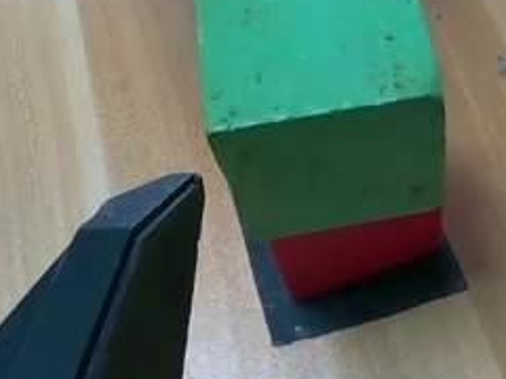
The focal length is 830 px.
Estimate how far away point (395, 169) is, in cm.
14.5
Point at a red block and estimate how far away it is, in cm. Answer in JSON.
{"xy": [357, 251], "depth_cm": 18.4}
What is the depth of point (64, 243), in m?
0.21
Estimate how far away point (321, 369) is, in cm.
18.9
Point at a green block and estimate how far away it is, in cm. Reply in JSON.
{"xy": [323, 89], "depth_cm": 13.2}
